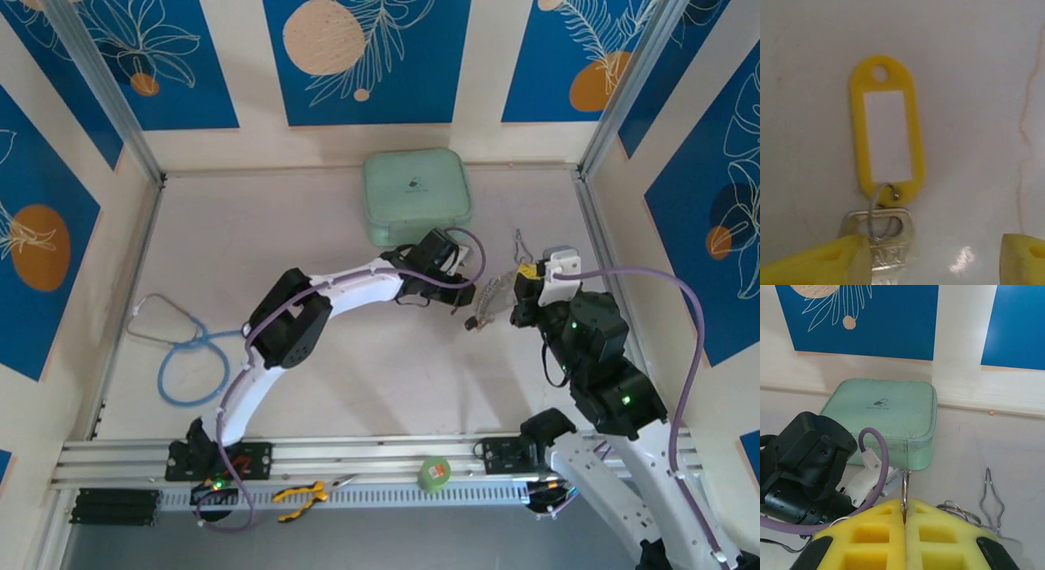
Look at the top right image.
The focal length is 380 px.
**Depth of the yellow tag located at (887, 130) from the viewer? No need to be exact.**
I'd estimate 126 mm.

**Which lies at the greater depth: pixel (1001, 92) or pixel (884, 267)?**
Pixel (1001, 92), I'd say.

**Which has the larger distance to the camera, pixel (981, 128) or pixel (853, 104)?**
Pixel (981, 128), it's more distant.

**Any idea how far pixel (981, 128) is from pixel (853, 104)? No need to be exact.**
50 mm

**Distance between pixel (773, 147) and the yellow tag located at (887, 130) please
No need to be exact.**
About 35 mm.

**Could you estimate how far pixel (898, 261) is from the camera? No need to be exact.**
I'd estimate 126 mm.

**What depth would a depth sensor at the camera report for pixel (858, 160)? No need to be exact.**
It's about 121 mm away.

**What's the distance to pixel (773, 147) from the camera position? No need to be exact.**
It's 111 mm away.

